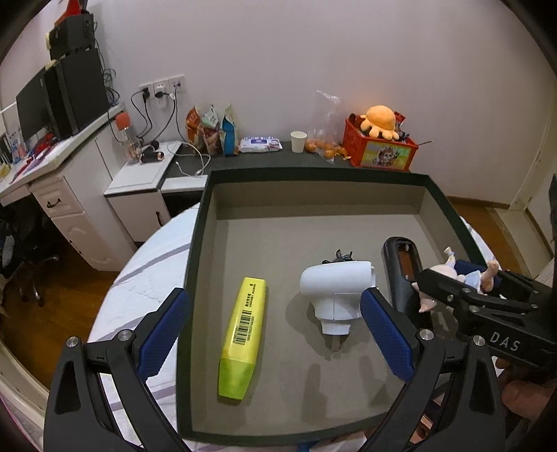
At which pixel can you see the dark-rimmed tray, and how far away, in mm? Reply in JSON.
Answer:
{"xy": [195, 243], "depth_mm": 158}

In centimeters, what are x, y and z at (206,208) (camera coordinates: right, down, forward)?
(-6.3, -1.9, 19.5)

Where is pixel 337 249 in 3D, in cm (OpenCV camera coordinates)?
(6.7, 2.1, 21.7)

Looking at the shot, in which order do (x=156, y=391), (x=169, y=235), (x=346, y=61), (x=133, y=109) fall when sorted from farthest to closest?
(x=133, y=109)
(x=346, y=61)
(x=169, y=235)
(x=156, y=391)

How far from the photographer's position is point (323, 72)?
0.76 m

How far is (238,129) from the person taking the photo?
969 mm

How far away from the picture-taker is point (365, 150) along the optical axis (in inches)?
32.74

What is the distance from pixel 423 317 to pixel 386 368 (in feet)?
0.19

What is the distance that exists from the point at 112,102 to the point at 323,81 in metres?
1.05

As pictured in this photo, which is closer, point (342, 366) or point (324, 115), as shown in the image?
point (342, 366)

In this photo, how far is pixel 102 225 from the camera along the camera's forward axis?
726 millimetres

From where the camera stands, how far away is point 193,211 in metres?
0.26

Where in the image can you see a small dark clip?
(338, 257)

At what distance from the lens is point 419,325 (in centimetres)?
14.6

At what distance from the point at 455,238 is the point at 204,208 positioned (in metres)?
0.28

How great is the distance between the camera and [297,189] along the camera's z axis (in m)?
0.24

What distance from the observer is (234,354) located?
13.4 cm

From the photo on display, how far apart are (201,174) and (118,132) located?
1.582 feet

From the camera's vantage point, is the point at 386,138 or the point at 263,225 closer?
the point at 263,225
